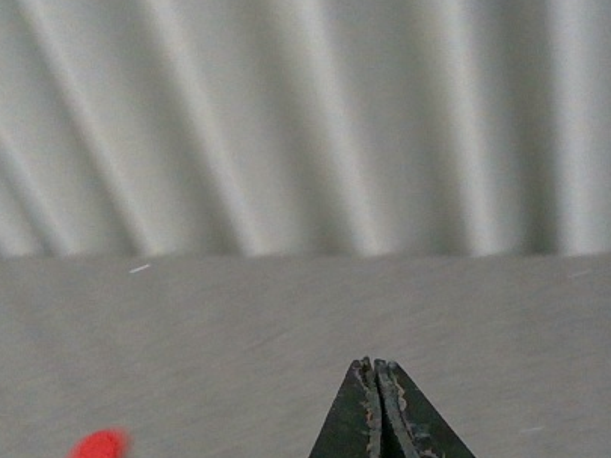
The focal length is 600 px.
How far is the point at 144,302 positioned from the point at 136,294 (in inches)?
0.84

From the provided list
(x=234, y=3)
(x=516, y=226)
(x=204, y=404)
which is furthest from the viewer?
(x=516, y=226)

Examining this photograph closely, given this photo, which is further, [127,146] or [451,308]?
[127,146]

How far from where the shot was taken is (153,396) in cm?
51.0

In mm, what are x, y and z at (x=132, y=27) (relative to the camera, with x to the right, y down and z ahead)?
(-165, -192, 575)

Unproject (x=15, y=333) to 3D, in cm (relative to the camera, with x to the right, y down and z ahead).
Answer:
(-31.8, 11.5, 65.2)

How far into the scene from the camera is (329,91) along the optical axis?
1.752ft

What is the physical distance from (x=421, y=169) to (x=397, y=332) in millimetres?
165

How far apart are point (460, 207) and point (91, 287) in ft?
1.40

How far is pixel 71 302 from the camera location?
2.227 ft

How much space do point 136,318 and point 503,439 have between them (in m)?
0.38

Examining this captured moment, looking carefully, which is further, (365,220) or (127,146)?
(127,146)

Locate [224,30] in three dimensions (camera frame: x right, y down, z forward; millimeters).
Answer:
(-73, -177, 540)

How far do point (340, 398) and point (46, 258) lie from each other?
78.6 cm

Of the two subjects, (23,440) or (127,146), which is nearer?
(23,440)

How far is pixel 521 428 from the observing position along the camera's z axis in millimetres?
393

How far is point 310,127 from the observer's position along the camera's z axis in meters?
0.59

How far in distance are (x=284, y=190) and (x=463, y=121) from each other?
198mm

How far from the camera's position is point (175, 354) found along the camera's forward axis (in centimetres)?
55.1

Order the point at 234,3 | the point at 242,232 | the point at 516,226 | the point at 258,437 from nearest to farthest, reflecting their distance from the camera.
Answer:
the point at 258,437 → the point at 234,3 → the point at 516,226 → the point at 242,232

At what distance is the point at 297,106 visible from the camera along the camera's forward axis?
1.905 feet

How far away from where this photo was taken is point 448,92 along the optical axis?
1.717ft

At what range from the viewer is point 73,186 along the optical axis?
0.71 m
